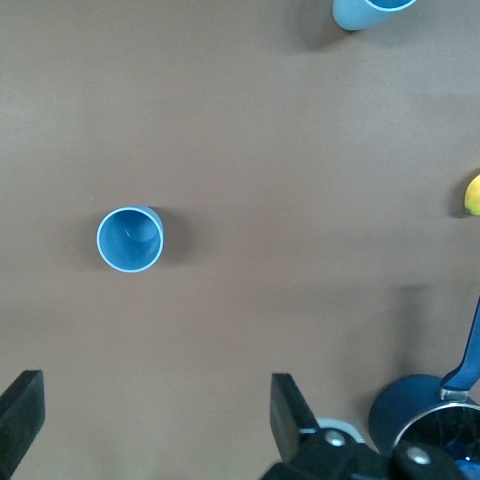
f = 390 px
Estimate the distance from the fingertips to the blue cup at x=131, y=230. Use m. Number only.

0.403

